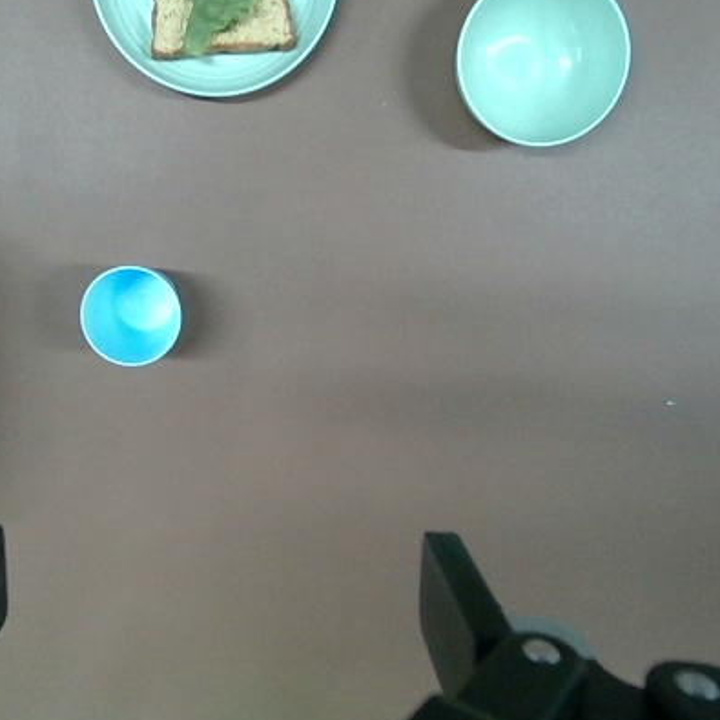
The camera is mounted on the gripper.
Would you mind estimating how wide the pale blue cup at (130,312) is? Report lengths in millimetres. 83 millimetres.
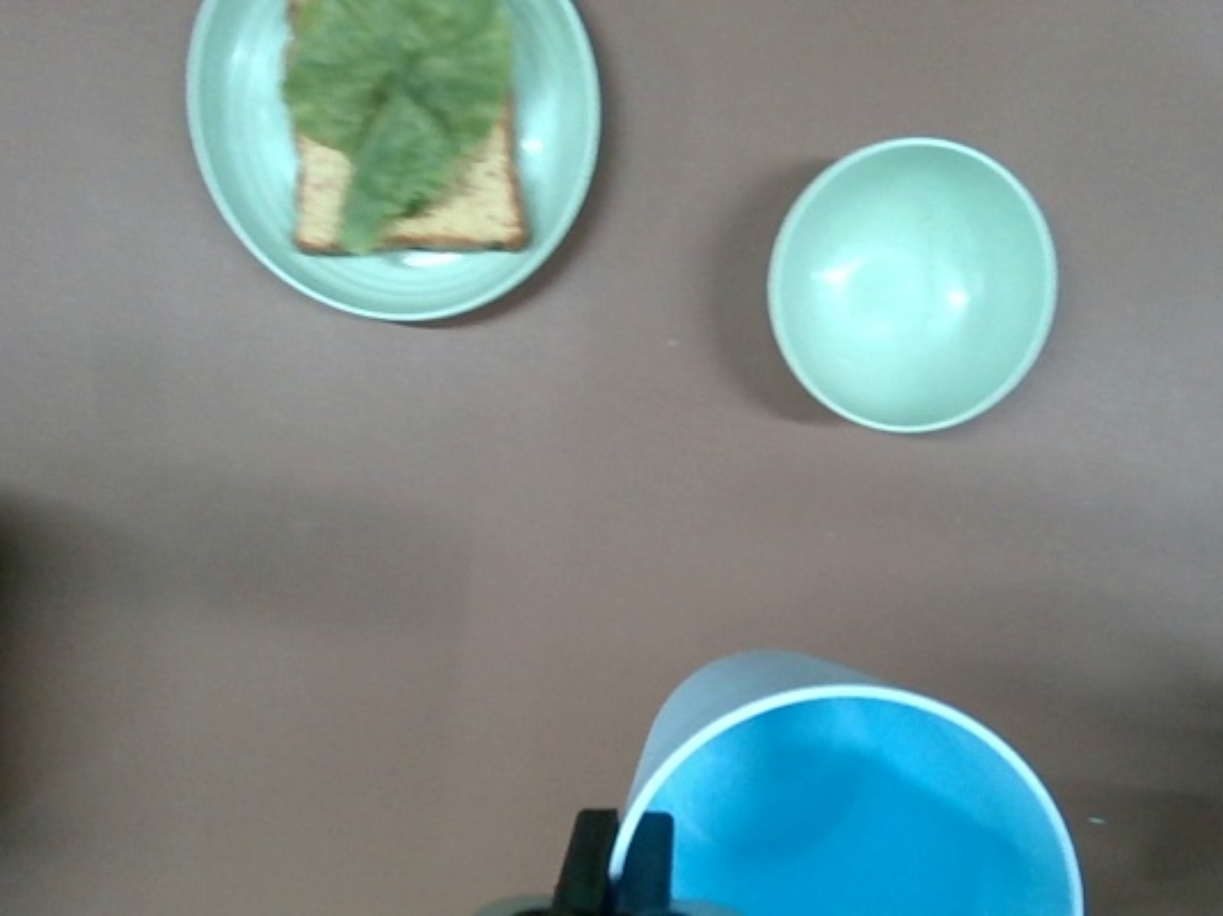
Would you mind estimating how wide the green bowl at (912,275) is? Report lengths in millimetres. 135 millimetres.
